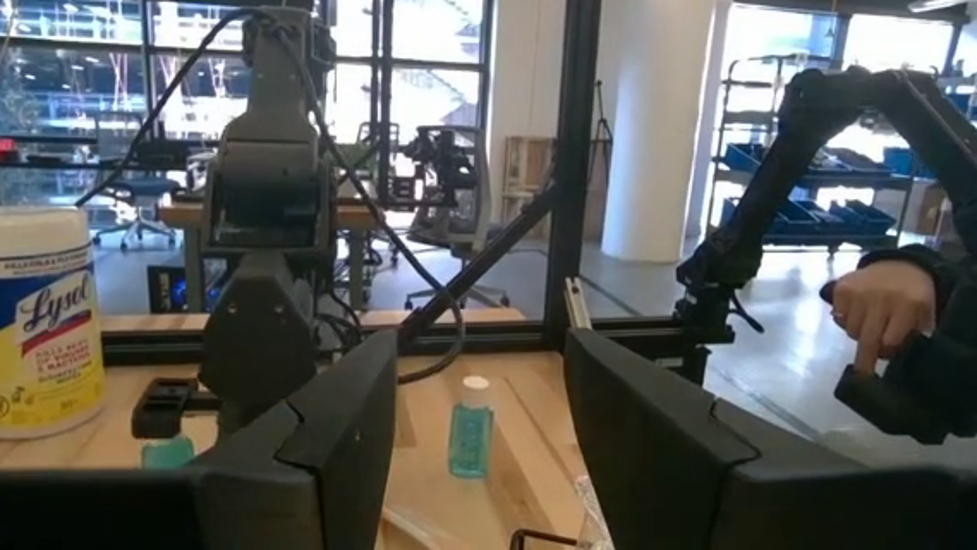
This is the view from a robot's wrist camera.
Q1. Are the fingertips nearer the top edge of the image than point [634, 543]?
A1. yes

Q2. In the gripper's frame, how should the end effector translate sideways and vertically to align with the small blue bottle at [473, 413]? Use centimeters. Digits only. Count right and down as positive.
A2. [2.0, 24.2]

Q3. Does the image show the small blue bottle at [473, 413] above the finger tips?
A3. no

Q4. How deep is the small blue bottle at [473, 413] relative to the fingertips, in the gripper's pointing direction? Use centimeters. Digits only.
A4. 30.5

